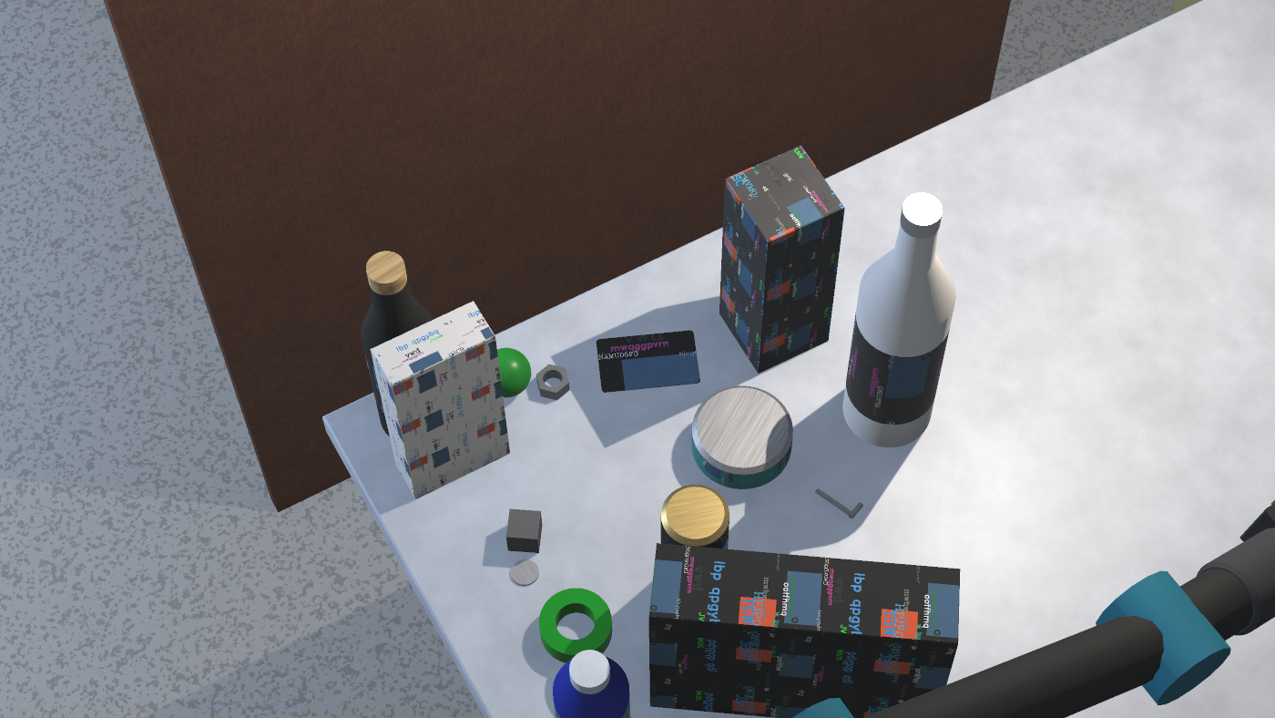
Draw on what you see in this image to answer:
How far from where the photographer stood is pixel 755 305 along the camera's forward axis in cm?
182.9

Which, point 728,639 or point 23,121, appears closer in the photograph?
point 728,639

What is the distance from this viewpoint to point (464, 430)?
1.795 metres

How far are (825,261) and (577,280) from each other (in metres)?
0.889

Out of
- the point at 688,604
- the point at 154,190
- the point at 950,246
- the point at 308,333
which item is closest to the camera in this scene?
the point at 688,604

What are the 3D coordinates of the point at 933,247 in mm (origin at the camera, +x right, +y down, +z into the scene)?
(224, -84, 1656)

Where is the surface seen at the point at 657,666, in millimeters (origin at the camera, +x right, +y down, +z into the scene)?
(16, 235, 1677)

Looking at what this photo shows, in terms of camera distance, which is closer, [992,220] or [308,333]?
[992,220]

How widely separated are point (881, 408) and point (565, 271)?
34.52 inches

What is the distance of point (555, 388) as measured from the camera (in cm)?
188.4

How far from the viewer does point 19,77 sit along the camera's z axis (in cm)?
308.4

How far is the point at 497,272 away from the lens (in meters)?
2.555

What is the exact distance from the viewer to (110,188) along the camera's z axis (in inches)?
117.55

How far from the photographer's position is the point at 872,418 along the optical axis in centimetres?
183.2

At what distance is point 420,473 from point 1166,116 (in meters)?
0.779

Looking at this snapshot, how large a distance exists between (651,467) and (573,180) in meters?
0.696

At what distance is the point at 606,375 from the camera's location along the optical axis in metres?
1.905
